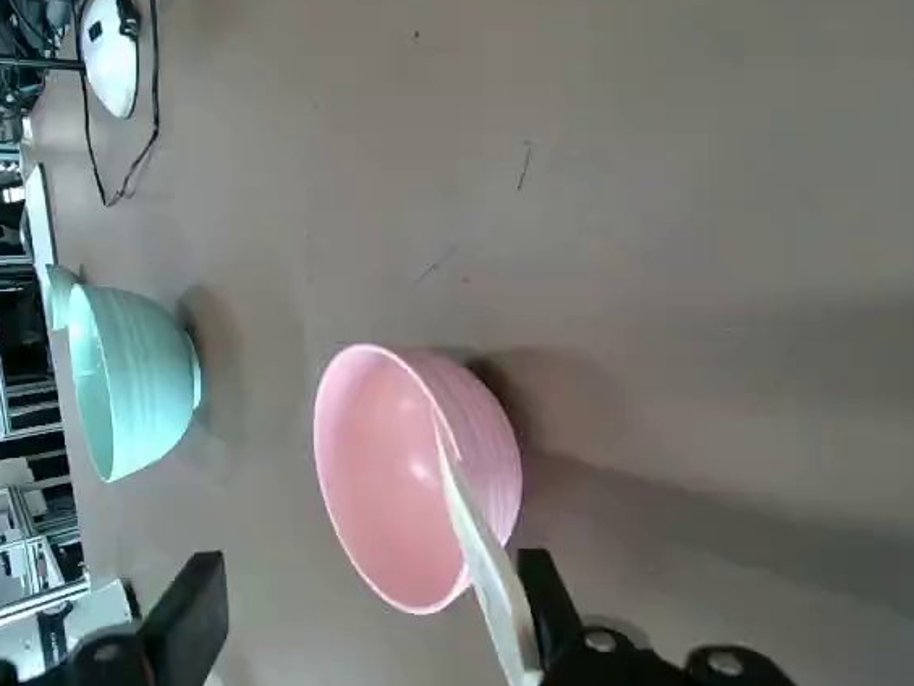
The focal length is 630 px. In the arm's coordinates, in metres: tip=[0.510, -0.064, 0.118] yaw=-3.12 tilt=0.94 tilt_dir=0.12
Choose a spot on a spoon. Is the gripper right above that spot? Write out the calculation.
Spoon: at (481, 575)
Spot straight below the gripper: (490, 519)
Offset right in the picture ≈ 0.007 m
Offset up in the picture ≈ -0.011 m
Picture right, in the arm's axes = (cos(yaw), sin(yaw)) = (cos(-3.12), sin(-3.12)) = (-1.000, -0.022)
Picture up, in the arm's axes = (-sin(yaw), cos(yaw)) = (0.022, -1.000)
Move = offset right × picture right + offset up × picture up = 0.007 × (-1.000, -0.022) + (-0.011) × (0.022, -1.000) = (-0.007, 0.011) m
Goal = tip + move = (0.510, -0.064) + (-0.007, 0.011) = (0.503, -0.053) m
Length of the move = √((-0.007)² + 0.011²) = 0.013 m
Lined up (within 0.02 m)? 0.013 < 0.02, so yes
